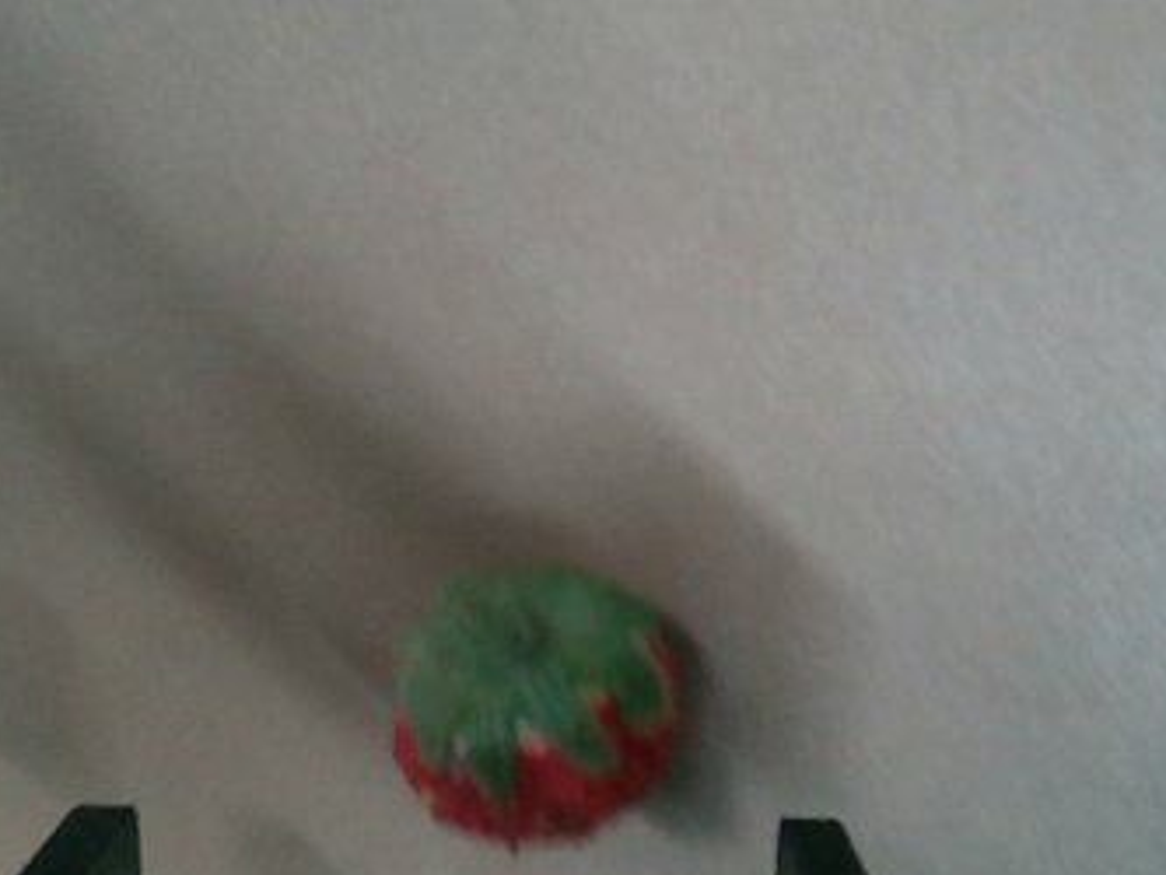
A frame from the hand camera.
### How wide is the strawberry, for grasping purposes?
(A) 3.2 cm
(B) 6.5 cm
A

